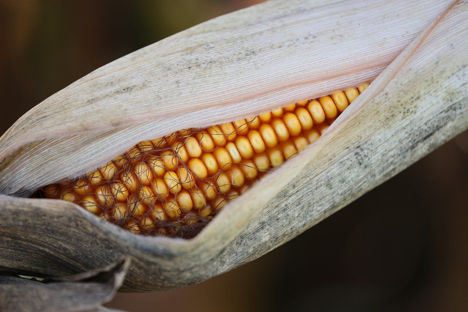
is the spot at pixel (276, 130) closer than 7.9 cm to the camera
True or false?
False.
